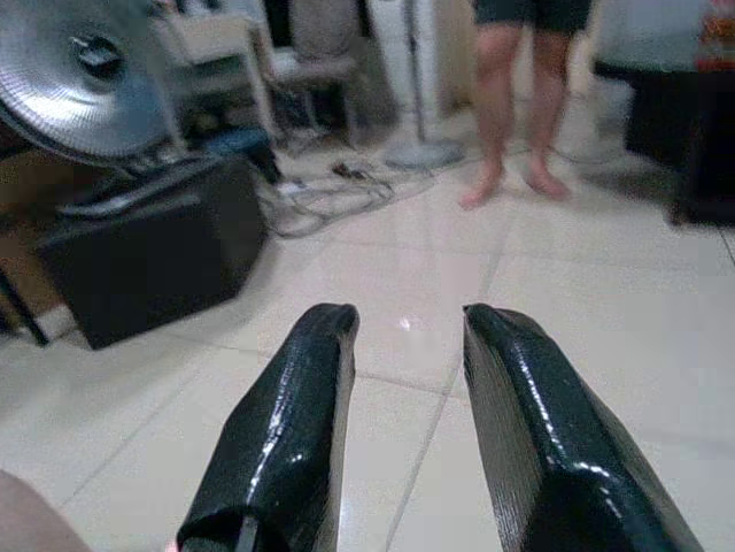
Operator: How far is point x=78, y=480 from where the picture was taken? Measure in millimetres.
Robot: About 828 mm
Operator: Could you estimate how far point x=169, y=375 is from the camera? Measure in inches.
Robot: About 39.4 in
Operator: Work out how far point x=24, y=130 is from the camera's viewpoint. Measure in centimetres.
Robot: About 94.5 cm
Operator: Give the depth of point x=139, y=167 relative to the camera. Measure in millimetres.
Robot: About 1230 mm
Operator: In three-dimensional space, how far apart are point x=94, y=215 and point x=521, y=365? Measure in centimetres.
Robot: About 113.5 cm
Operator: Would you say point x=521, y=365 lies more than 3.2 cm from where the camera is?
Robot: Yes
